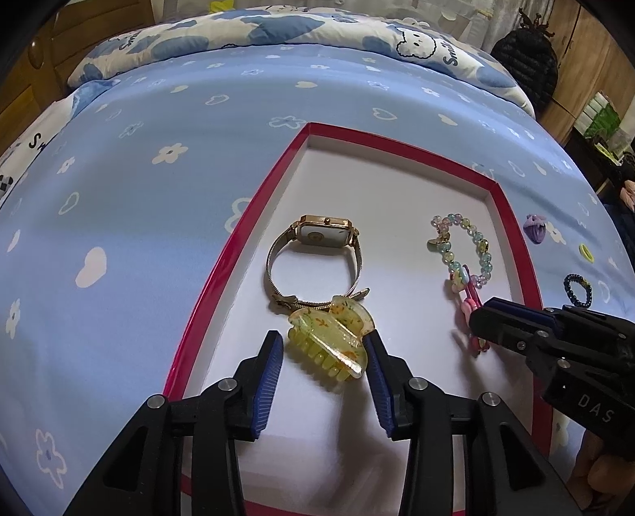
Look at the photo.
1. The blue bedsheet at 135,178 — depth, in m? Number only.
0.201
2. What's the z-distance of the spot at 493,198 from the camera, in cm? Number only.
21.6
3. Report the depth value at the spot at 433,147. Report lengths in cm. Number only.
27.1
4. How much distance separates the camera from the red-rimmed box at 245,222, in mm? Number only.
144
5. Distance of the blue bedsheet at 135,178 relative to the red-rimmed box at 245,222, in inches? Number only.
6.7
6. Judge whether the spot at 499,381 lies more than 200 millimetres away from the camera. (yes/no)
no
